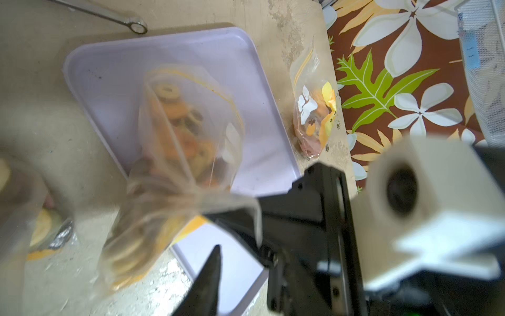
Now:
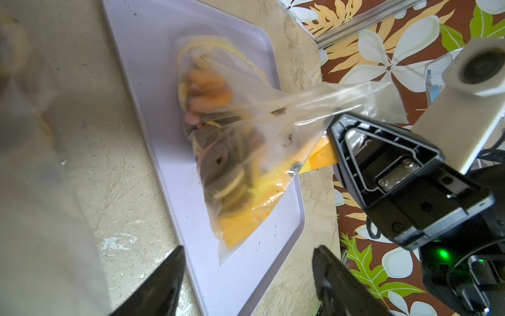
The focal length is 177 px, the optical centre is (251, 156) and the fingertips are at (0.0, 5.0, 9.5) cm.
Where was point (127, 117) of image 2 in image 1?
[113, 169]
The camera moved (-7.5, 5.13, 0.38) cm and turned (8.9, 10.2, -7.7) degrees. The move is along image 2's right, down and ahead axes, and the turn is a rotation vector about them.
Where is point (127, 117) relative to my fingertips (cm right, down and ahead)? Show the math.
Match in image 1: (113, 169)
Lens distortion: small
With the camera's turn undone = (113, 169) rotated by (-8.9, -10.2, 7.7) degrees = (48, 177)
Shift in x = 48 − 127 = -79 px
Pixels from centre = 48 − 251 = -203 px
Depth = (focal length × move right − pixels from centre × move ahead) / shift = (177 × (-7.5) − (-203) × 0.38) / (-79) = (-1327.5 − (-77.14)) / (-79) = -1250.36 / (-79) = 15.8 cm
Right of the camera ≈ -11.0 cm
Down from the camera ≈ -3.2 cm
From the fingertips = (right, down, depth) − fingertips = (-11.0, -3.2, 15.8) − (0.0, 5.0, 9.5) = (-11.0, -8.2, 6.3) cm
Would closing now pinch that exact spot? no
